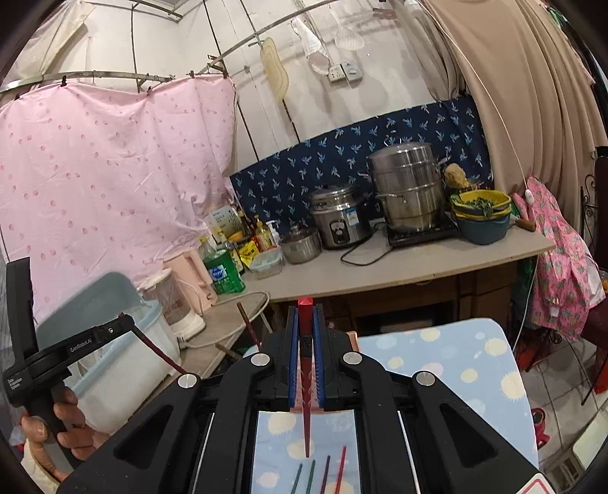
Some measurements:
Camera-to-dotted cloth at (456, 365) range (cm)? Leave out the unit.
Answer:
35.6
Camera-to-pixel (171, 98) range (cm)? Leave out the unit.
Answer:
88.7
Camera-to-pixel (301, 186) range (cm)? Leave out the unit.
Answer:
125.5
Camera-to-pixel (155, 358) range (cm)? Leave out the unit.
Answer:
46.0
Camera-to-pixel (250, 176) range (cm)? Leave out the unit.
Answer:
131.2
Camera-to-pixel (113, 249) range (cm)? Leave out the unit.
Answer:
63.4
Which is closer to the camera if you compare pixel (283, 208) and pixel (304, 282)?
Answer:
pixel (304, 282)
